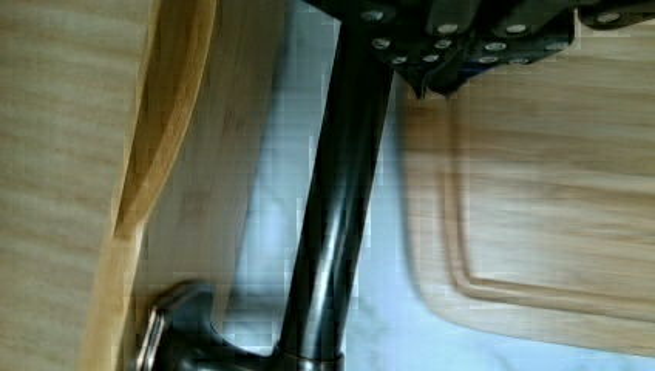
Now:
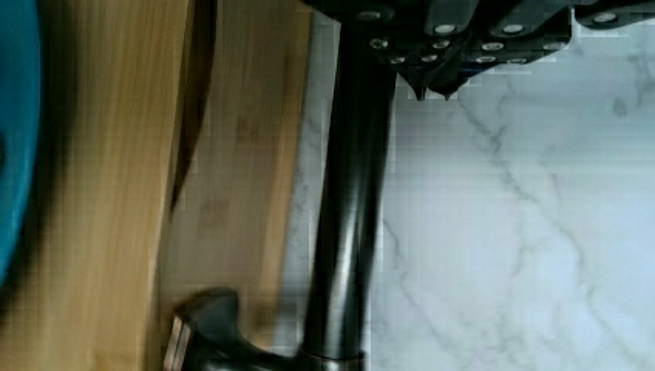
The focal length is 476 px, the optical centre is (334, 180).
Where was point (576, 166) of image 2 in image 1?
[291, 142]
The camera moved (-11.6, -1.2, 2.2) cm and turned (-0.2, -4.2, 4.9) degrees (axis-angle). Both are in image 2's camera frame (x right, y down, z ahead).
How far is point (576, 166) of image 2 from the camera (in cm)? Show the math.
In image 1: (291, 142)
Lens distortion: small
Without the rotation = (291, 142) rotated by (0.2, 4.2, -4.9) degrees = (323, 143)
Shift in x = 323 - 576 = -253 px
Pixels from centre = 323 - 334 = -11 px
Depth = (focal length · move right - pixels from centre · move ahead) / shift = (476 · (-11.6) - (-11) · 2.2) / (-253) = (-5521.6 - (-24.2)) / (-253) = -5497.4 / (-253) = 21.7 cm
